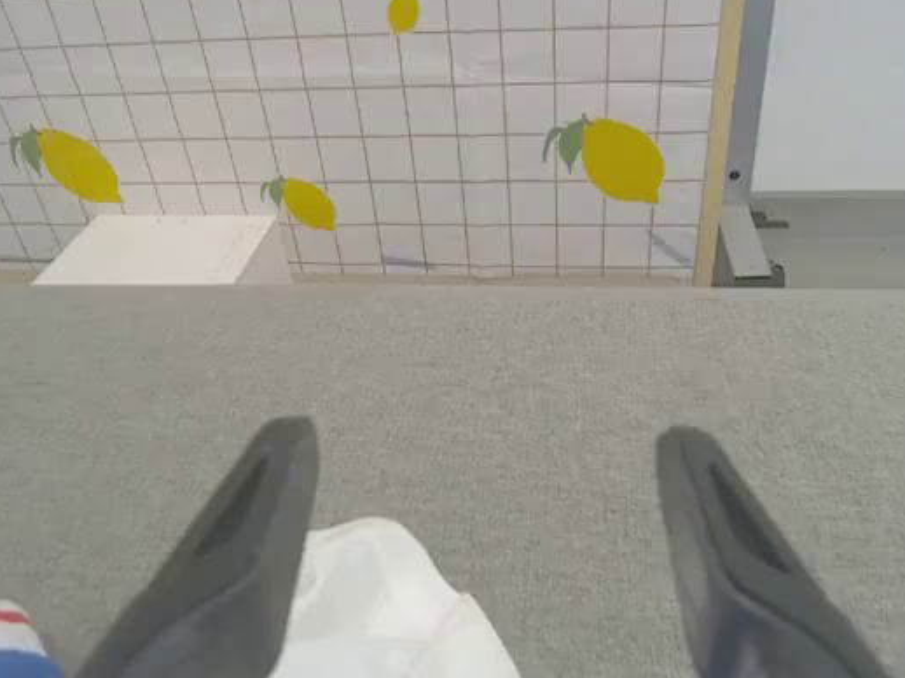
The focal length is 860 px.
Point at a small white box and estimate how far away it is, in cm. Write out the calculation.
Pixel: (142, 250)
Edges: (63, 250), (282, 250)
Size in pixels = 282 - 63 = 219 px
True size ≈ 22.7 cm
Distance from the camera = focal length · true size / size in pixels = 860 · 22.7 / 219 = 89.1 cm
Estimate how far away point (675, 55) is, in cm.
72.7
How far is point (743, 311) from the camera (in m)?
0.36
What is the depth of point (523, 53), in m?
0.75
